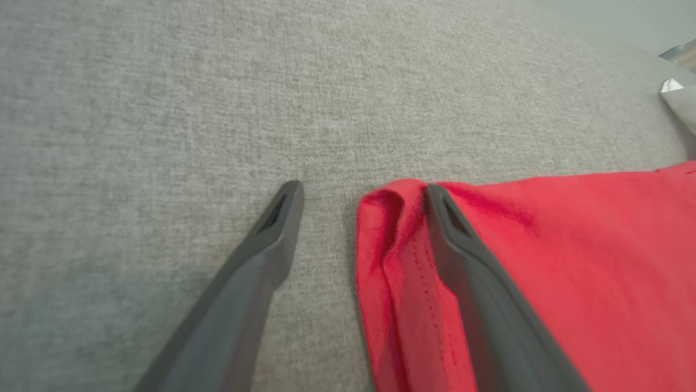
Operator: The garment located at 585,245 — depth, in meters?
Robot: About 0.127 meters
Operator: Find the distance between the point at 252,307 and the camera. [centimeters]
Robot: About 6.8 centimeters
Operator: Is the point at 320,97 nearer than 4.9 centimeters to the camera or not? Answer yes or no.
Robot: No
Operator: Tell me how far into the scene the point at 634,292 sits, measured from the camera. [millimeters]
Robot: About 128 millimeters
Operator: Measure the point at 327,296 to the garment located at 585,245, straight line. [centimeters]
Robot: About 11.2 centimeters
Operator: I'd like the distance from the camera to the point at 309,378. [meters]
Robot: About 0.078 meters
